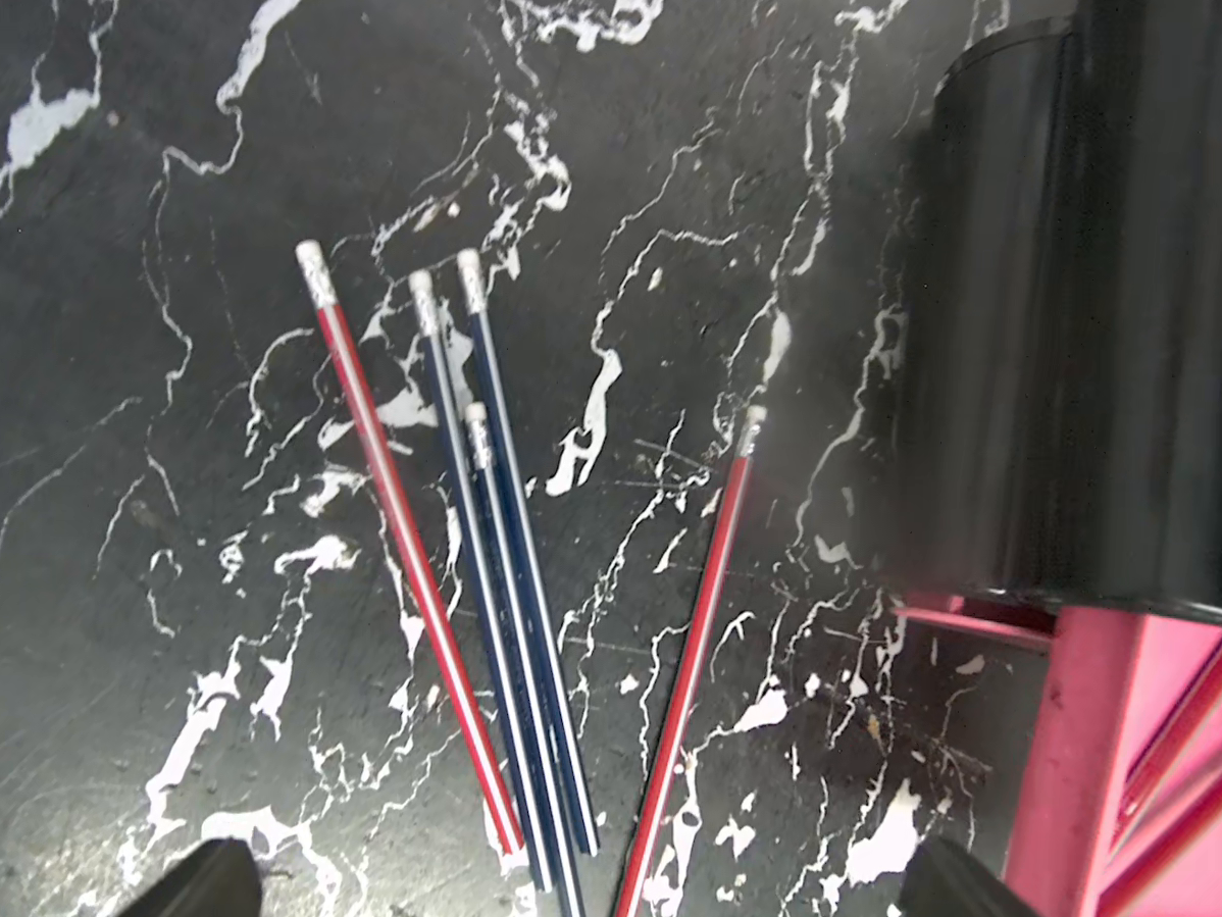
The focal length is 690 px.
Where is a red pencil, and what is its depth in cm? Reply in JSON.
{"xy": [336, 332], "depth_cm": 20.5}
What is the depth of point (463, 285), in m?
0.222
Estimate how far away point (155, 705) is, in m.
0.192
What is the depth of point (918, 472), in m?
0.236
